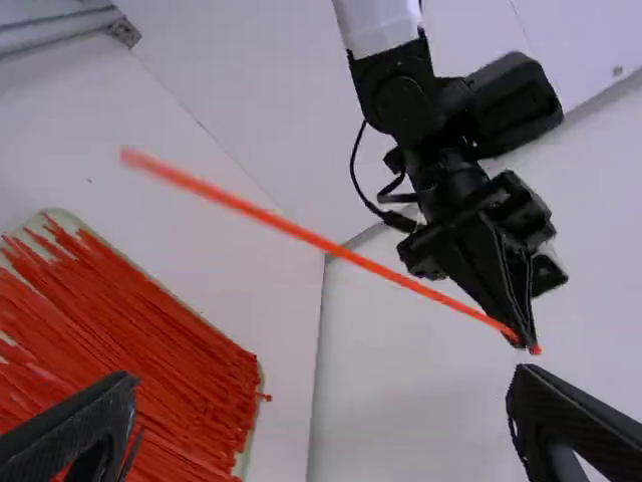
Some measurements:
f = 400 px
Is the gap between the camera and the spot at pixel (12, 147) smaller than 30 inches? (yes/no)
yes
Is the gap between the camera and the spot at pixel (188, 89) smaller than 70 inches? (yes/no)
yes
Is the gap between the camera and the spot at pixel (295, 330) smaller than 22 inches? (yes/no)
no
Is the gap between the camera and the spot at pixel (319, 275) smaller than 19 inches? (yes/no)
no
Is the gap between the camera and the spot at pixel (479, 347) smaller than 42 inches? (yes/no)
yes
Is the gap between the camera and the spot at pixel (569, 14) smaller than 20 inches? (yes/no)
no
